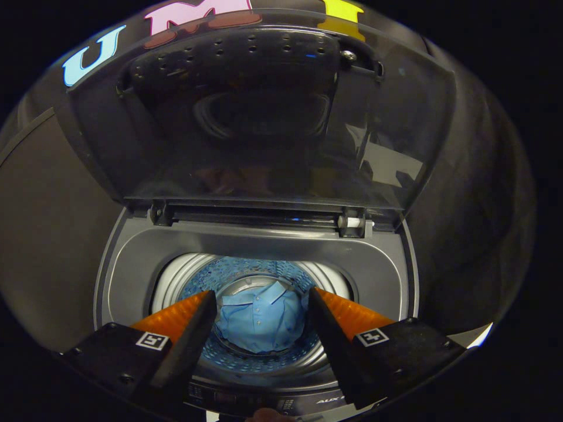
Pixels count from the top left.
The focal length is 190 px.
Q: Is it more than 0.55 metres from the camera to the washing machine at pixel (257, 249)? Reply YES or NO.
A: NO.
Q: What's the length of the vector from the spot at pixel (187, 148) to the washing machine at pixel (257, 249)? Answer in m.
A: 0.158 metres.
Q: Could you work out the distance between the spot at pixel (157, 189) and the spot at pixel (134, 238)? Answer in m.
A: 0.090 metres.
Q: Where along the depth axis is the spot at pixel (327, 122), counting from the camera? Answer in m.
A: 0.130 metres.
Q: Find the distance between the spot at pixel (392, 125) and the spot at pixel (327, 122). Answer in m.
A: 0.059 metres.
Q: Compared with the spot at pixel (134, 238), is the spot at pixel (187, 148) closer to the camera? Reply YES or NO.
A: YES.
Q: Which has the lower depth value, the spot at pixel (157, 189) or the spot at pixel (392, 125)?
A: The spot at pixel (392, 125).
